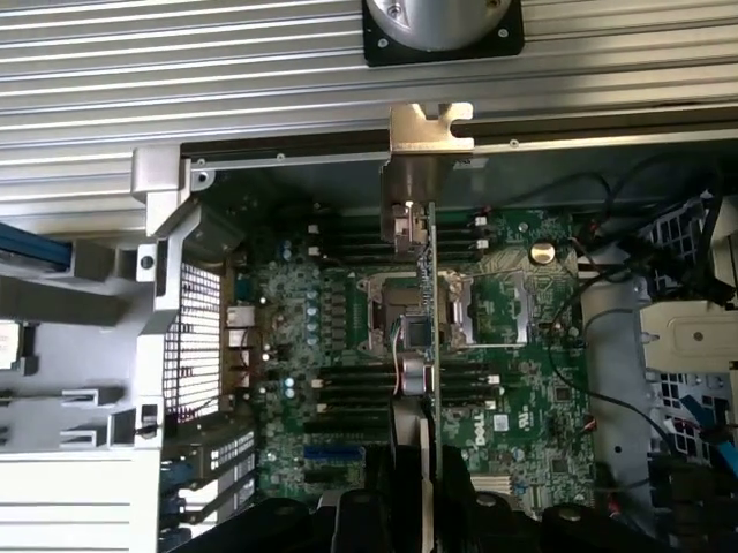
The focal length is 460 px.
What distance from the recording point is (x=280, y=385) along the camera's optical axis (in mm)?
405

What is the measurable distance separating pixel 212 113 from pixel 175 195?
23.3 cm

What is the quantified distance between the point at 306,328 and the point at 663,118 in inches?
11.97

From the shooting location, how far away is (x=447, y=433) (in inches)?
15.18

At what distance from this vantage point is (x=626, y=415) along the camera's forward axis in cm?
38.5

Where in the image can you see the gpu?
[423,300]

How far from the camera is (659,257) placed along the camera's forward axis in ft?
1.184

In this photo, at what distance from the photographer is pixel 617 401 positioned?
356 mm

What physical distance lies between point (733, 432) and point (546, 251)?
0.182 metres

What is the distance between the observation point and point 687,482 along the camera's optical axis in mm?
300

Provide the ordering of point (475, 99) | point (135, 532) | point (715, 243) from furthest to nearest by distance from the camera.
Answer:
point (475, 99) → point (715, 243) → point (135, 532)

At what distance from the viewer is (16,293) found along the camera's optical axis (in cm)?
32.2

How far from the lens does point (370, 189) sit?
343 mm

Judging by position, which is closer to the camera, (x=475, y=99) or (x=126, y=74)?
(x=475, y=99)

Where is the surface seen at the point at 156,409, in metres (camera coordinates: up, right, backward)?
(-0.073, -0.122, -0.259)

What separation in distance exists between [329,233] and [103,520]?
13.48 inches

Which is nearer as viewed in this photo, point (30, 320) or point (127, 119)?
point (30, 320)

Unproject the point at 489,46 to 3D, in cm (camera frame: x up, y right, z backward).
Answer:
(23.4, 12.1, -44.8)
